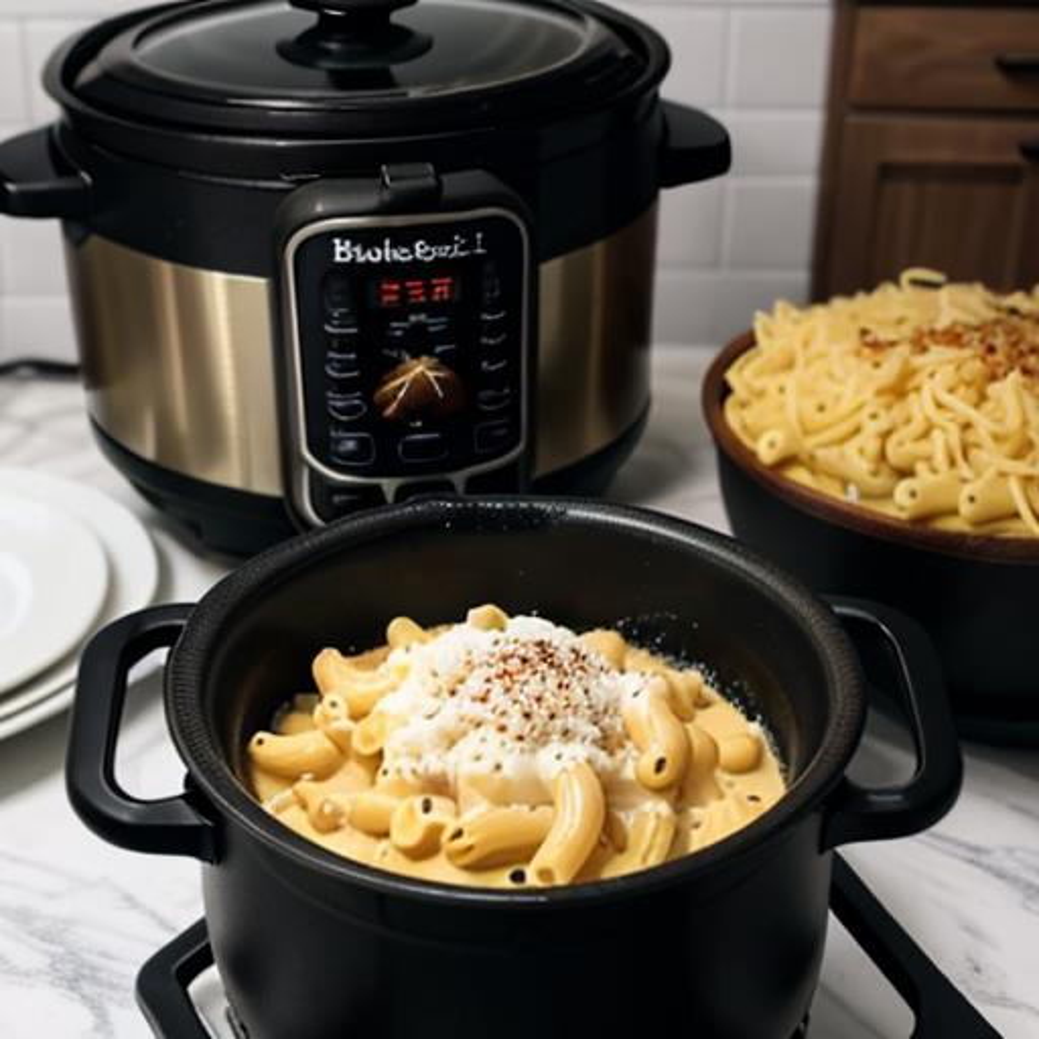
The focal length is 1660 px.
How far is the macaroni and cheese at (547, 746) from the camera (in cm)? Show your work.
Endpoints: (277, 716), (777, 797)
Real size ≈ 19.8 cm
Apparent size = √((777 − 277)² + (797 − 716)²) = 507 px
Depth = focal length × real size / apparent size = 1660 × 19.8 / 507 = 64.8 cm
